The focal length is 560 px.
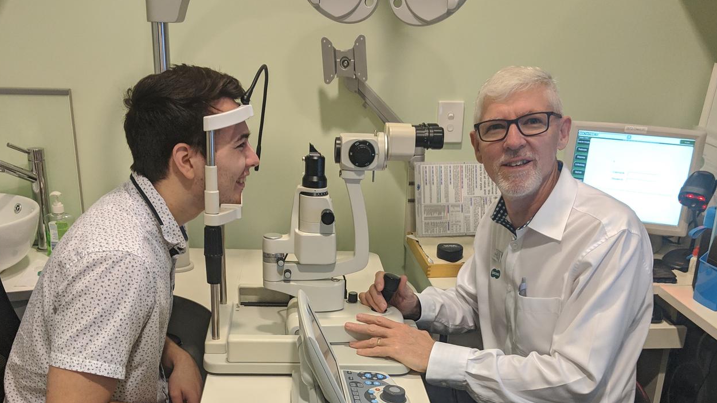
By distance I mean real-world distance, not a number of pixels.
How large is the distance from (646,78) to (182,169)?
1.80 m

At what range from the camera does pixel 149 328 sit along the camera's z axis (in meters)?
1.13

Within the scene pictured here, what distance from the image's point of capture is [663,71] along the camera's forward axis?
214 centimetres

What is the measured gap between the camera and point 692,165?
1.90 m

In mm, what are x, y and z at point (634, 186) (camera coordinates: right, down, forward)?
(963, -52, 1964)

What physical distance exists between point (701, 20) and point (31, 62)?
242 centimetres

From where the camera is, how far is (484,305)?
1.57 meters

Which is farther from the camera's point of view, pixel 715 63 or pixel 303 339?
pixel 715 63

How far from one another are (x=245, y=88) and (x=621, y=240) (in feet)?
4.38

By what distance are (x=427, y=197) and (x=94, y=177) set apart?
123 cm

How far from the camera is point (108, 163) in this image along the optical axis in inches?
80.9

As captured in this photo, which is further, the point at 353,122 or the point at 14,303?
the point at 353,122

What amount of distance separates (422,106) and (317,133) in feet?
1.33

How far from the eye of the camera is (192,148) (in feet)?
3.93

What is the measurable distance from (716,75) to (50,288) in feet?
7.45

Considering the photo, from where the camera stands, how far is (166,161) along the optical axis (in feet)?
3.95

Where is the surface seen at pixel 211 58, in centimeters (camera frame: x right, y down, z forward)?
(-52, -50, 198)

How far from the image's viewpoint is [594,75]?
6.98 ft

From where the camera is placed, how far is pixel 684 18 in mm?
2090

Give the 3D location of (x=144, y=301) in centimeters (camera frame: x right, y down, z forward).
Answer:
(-41, 19, 107)

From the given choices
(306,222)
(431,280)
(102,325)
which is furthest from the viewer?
(431,280)

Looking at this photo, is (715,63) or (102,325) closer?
(102,325)

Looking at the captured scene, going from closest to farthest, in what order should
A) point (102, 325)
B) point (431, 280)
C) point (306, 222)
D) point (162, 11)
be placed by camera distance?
point (102, 325) < point (306, 222) < point (162, 11) < point (431, 280)
